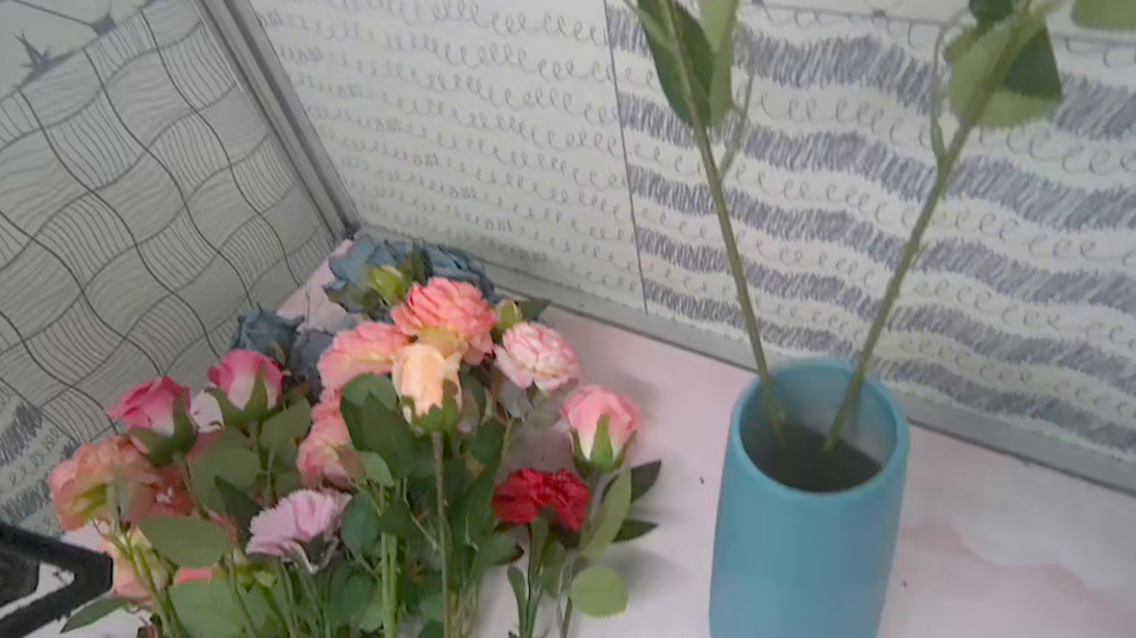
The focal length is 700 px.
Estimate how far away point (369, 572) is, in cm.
46.2
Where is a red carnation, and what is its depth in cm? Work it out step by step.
Pixel: (540, 500)
Endpoints: (494, 492), (588, 503)
Span in the image = sqrt((588 - 494)**2 + (503 - 492)**2) = 95 px
Physical span ~ 6.4 cm
Distance from the camera = focal length * physical span / span in the image = 700 * 6.4 / 95 = 47.2 cm
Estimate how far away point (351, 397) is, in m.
0.476
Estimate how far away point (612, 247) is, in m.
0.615
